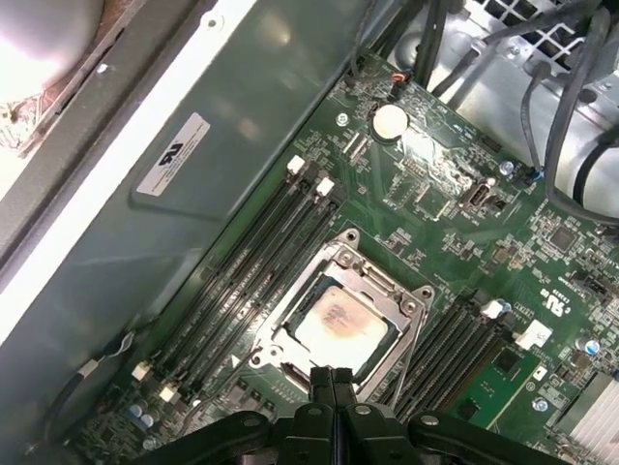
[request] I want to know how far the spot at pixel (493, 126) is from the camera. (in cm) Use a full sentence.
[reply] From the look of it, the spot at pixel (493, 126) is 24 cm from the camera.
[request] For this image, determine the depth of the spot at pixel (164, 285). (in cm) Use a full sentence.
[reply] From the viewpoint of this photo, the spot at pixel (164, 285) is 22 cm away.
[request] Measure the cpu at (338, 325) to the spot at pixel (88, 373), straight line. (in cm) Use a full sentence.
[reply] The Euclidean distance from the cpu at (338, 325) to the spot at pixel (88, 373) measures 13 cm.
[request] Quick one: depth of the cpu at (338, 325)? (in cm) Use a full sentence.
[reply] Looking through the camera, the cpu at (338, 325) is about 22 cm away.
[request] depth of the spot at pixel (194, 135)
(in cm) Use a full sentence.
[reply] The spot at pixel (194, 135) sits 12 cm from the camera.
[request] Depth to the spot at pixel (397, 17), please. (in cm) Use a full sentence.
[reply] In camera coordinates, the spot at pixel (397, 17) has a depth of 24 cm.
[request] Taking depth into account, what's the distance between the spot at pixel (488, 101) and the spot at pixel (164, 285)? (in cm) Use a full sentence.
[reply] The spot at pixel (164, 285) lies at a distance from the spot at pixel (488, 101) of about 23 cm.
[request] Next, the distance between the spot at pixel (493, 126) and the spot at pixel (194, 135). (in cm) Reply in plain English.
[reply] Straight-line distance, the spot at pixel (493, 126) to the spot at pixel (194, 135): 19 cm.
